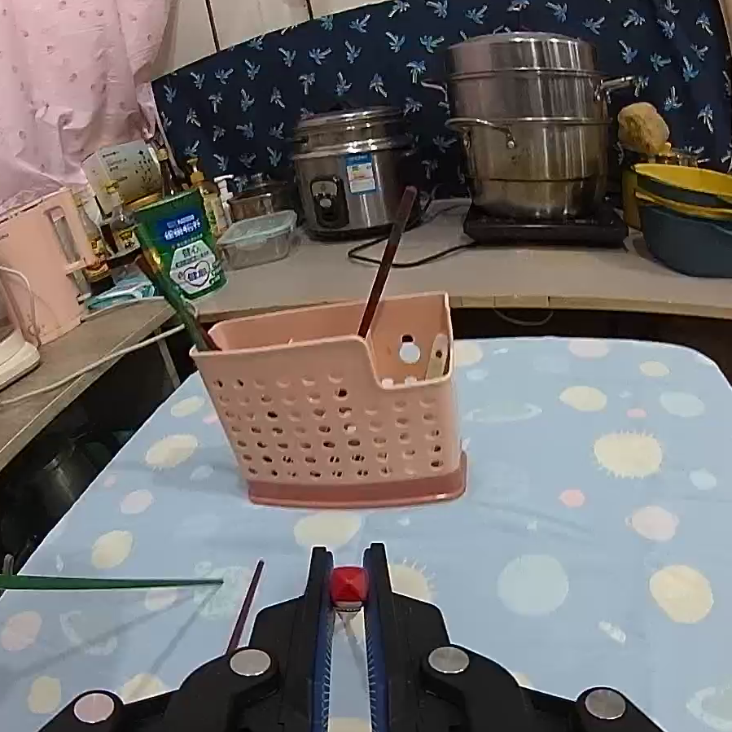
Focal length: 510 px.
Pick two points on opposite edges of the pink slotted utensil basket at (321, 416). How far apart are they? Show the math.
Real size ≈ 15.9 cm
Opposite edges: (317, 305), (341, 506)
Size in pixels = √((341 - 317)² + (506 - 305)²) = 202 px
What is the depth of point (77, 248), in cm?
74.0
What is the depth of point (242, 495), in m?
0.445
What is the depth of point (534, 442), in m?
0.418
